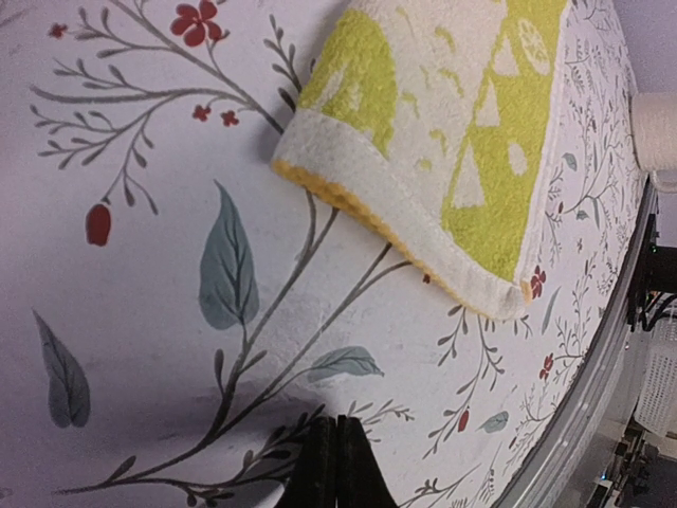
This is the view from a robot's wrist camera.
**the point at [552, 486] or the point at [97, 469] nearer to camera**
The point at [97, 469]

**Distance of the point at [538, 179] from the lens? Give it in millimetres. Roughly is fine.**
144 mm

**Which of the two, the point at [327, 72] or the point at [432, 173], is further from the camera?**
The point at [432, 173]

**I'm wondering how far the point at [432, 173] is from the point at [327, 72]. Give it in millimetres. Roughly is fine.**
42 mm

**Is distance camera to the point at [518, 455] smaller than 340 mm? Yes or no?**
Yes

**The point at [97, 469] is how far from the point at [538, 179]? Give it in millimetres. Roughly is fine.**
189 mm

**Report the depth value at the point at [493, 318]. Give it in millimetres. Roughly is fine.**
122 mm

